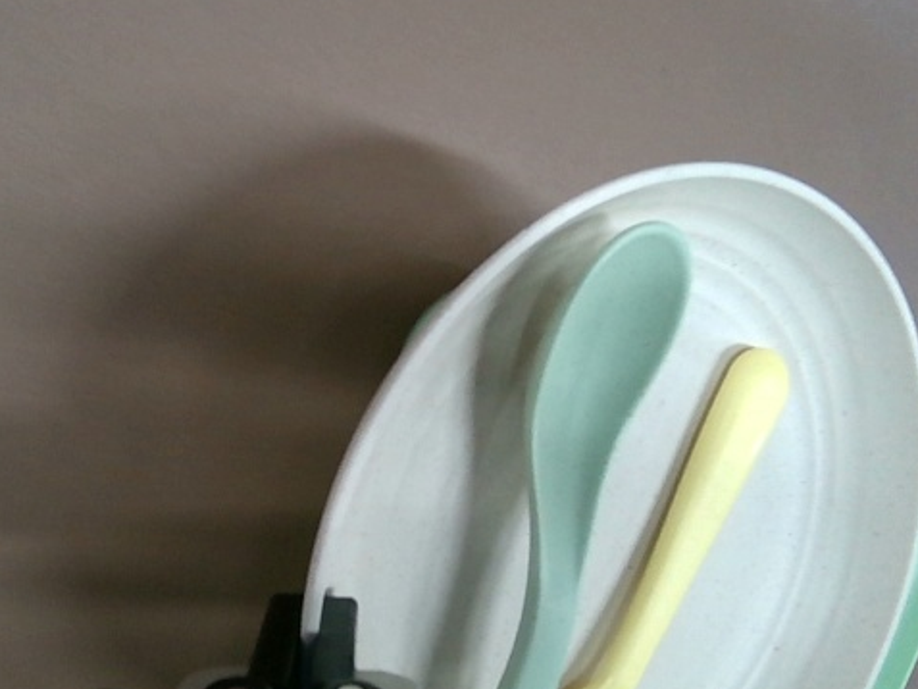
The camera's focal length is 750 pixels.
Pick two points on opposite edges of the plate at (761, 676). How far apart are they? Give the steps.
Actual size ≈ 13.9 cm
Opposite edges: (566, 675), (770, 172)
Size in the image = √((770 - 566)² + (675 - 172)²) = 543 px
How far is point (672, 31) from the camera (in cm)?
25.5
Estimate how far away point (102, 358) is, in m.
0.205
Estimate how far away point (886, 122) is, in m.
0.310
